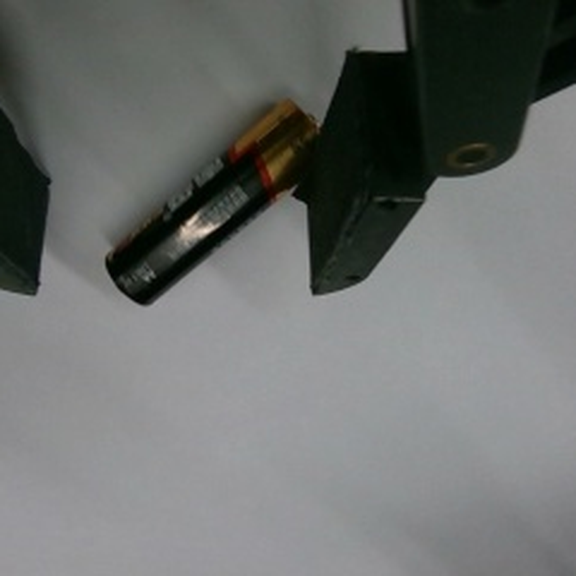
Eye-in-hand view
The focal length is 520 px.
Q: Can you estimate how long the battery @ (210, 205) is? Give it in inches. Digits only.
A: 2.0
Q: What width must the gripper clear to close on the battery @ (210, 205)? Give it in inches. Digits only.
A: 0.5
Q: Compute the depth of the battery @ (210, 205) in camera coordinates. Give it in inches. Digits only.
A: 4.0
